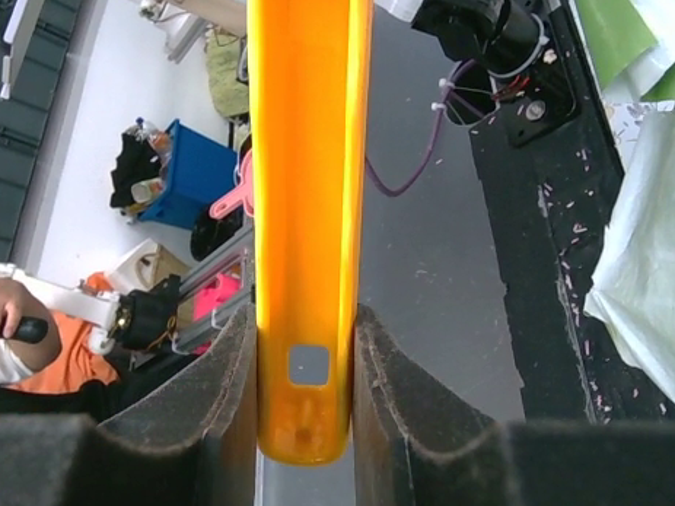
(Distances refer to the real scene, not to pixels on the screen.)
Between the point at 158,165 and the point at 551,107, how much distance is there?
210.1cm

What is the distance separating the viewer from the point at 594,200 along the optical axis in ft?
1.521

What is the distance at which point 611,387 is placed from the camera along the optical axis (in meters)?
0.412

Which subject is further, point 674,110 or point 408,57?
point 408,57

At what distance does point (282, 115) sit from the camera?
0.105 meters

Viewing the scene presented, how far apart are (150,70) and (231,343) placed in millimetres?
2868

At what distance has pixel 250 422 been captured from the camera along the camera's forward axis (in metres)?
0.101

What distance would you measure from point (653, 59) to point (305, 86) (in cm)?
10.3

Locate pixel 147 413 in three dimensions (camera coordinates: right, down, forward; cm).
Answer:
(-2.6, 2.2, 7.7)

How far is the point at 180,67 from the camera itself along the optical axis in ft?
9.220

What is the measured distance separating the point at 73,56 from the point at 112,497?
2.838 m

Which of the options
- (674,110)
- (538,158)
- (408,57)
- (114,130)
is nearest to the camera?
(674,110)

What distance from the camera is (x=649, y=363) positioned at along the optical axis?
0.196 metres

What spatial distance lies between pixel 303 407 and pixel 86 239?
2349 millimetres

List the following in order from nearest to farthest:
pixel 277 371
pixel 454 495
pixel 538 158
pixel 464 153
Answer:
pixel 454 495 → pixel 277 371 → pixel 538 158 → pixel 464 153

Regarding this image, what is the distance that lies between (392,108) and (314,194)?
62.5cm

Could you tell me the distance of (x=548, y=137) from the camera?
51.4 cm

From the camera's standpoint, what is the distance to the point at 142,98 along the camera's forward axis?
8.550ft

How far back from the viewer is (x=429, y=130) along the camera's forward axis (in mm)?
645

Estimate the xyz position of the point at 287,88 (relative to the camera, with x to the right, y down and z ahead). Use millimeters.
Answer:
(-9, -30, 103)

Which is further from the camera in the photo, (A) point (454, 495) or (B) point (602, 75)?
(B) point (602, 75)

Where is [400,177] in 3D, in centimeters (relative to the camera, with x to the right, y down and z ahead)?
(7.2, -8.7, 66.2)

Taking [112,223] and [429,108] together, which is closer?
[429,108]
